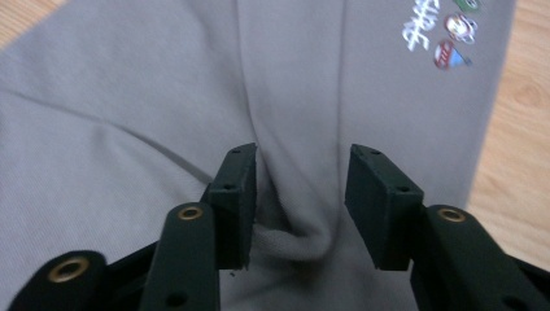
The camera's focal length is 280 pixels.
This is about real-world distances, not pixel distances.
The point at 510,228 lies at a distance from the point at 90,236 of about 16.0 centimetres.
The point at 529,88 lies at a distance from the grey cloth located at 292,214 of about 14.8 centimetres.
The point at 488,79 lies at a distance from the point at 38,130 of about 21.1 centimetres.
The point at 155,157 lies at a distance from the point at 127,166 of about 1.0 centimetres.
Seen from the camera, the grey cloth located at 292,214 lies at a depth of 9.4 centimetres.
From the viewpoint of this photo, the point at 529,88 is 14.6 centimetres away.
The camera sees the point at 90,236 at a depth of 9.0 centimetres.
